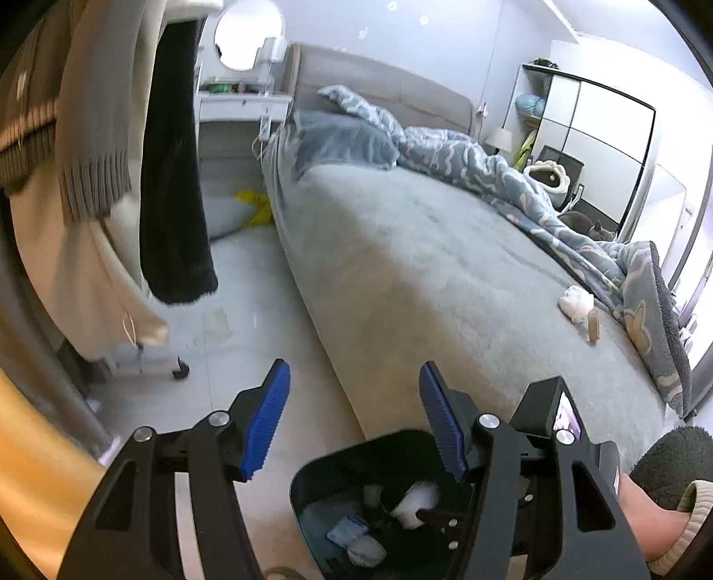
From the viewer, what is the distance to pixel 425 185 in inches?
35.70

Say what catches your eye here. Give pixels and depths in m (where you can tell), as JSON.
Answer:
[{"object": "white crumpled wad", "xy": [576, 301], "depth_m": 0.364}, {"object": "small brown cardboard roll", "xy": [594, 330]}, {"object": "grey fuzzy bed", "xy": [423, 266], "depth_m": 0.433}]

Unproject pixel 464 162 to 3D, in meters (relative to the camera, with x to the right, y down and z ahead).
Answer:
(0.442, -0.522, 0.993)

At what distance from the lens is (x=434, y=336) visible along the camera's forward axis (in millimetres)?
366

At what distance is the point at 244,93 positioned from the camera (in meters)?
1.181

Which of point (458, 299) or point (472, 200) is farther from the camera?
point (472, 200)

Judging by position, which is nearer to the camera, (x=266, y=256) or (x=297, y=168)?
(x=297, y=168)

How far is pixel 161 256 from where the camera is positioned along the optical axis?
0.372 meters

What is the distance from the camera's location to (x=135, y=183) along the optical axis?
0.250 meters

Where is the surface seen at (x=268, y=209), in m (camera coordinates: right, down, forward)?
(-0.458, -0.422, 1.359)

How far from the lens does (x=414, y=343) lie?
394mm

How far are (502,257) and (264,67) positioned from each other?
1.703m

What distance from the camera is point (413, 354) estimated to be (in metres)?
0.393

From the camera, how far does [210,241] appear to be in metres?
1.130

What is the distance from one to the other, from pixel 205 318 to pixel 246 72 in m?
1.470

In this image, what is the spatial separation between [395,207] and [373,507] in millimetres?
650

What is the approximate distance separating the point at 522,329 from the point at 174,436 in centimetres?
38.2

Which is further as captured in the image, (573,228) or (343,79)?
(343,79)
